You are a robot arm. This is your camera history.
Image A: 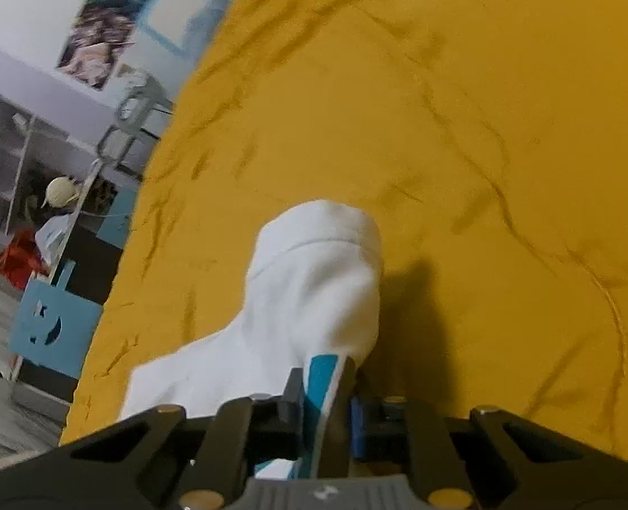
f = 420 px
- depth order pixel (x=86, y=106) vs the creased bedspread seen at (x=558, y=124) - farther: pixel (x=86, y=106)
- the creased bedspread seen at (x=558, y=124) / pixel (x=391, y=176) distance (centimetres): 10
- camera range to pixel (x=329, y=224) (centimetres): 15
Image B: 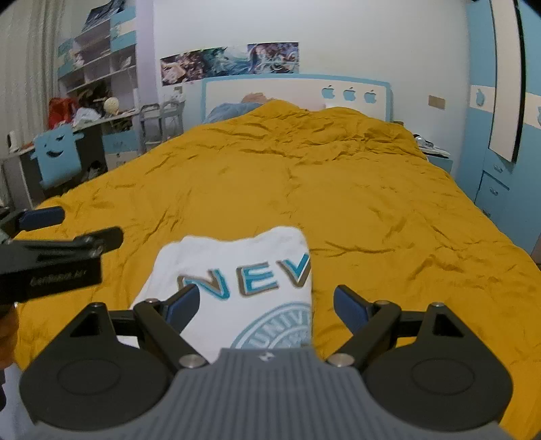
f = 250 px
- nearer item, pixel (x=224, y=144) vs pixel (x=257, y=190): pixel (x=257, y=190)
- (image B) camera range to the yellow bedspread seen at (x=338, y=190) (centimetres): 70
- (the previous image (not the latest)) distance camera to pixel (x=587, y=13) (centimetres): 16
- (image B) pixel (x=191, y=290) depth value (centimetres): 12
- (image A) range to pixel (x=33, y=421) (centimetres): 193
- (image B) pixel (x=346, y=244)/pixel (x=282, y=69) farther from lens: pixel (x=282, y=69)
